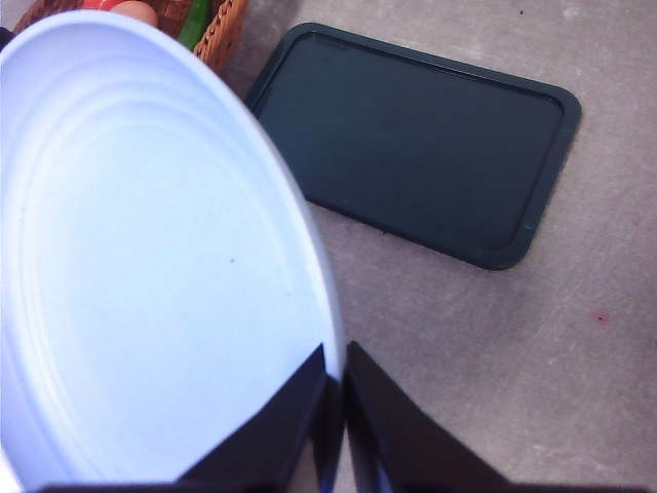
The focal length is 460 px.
> how long the black rectangular tray at (438, 151) is?
26.7 centimeters.
